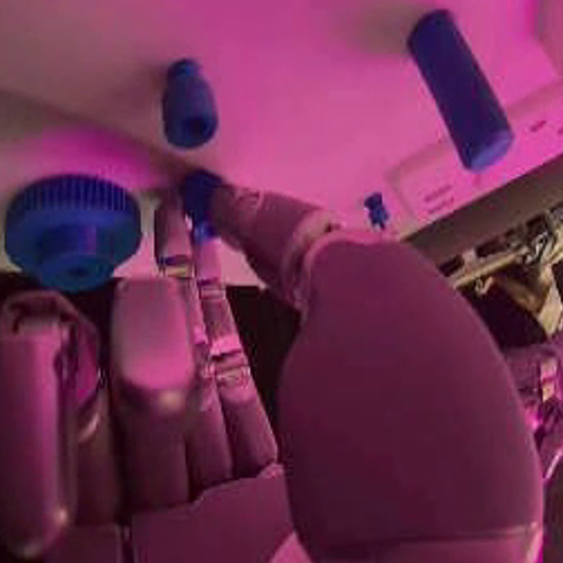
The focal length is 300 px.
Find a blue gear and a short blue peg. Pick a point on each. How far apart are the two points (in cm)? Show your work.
Blue gear: at (72, 231), depth ≈ 9.9 cm
Short blue peg: at (186, 103), depth ≈ 5.9 cm
Offset in the image plane ≈ 6.2 cm
Depth offset = 9.9 - 5.9 = 4.0 cm
Distance = √(offset in the image plane² + depth offset²) = √(6.2² + 4.0²) = 7.4 cm
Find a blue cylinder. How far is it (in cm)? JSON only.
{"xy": [463, 88], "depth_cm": 6.4}
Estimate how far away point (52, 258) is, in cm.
9.7
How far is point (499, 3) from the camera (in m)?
0.07
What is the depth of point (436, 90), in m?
0.07
